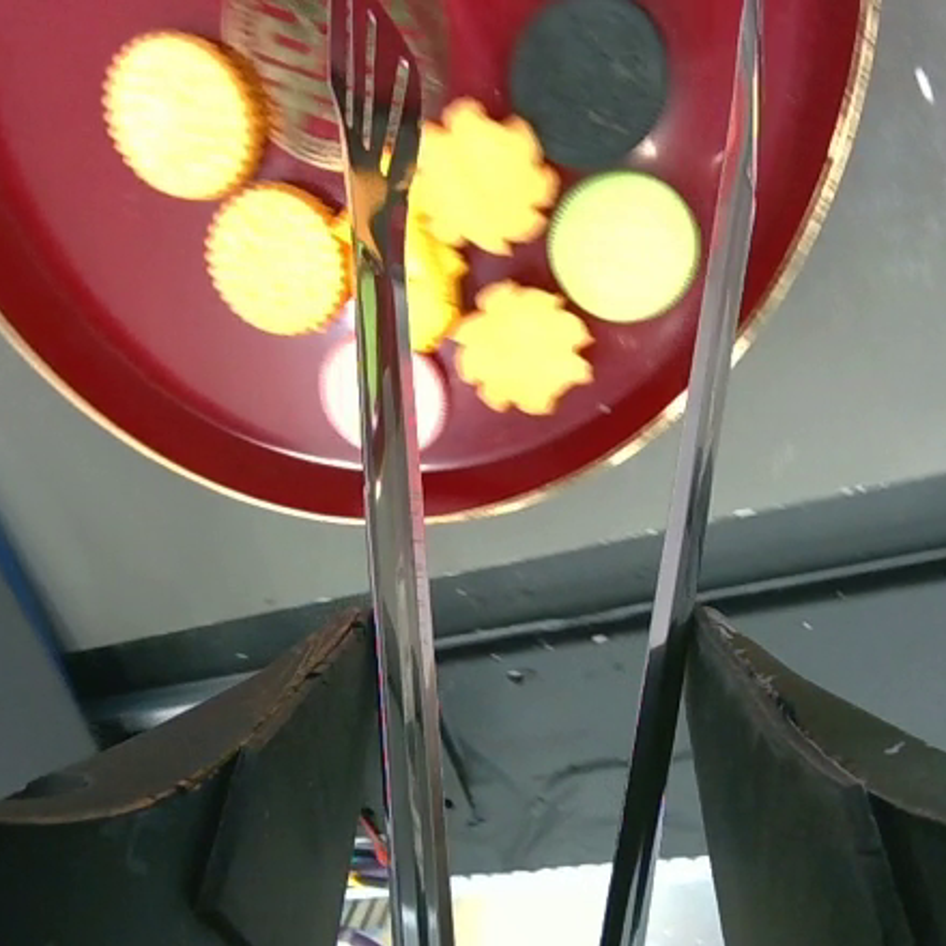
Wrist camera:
Operator: Can you tell me if the red plate at (89,263) is right or left of the orange flower cookie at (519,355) in this shot?
Robot: left
Operator: Would the fingertips overshoot the level of the red plate at (89,263) were the gripper moved 10 centimeters forward along its axis? Answer yes or no.
Robot: no
Operator: After the gripper moves 30 centimeters in its pointing direction, are the fingertips beyond the point level with the orange flower cookie? Answer yes or no.
Robot: yes
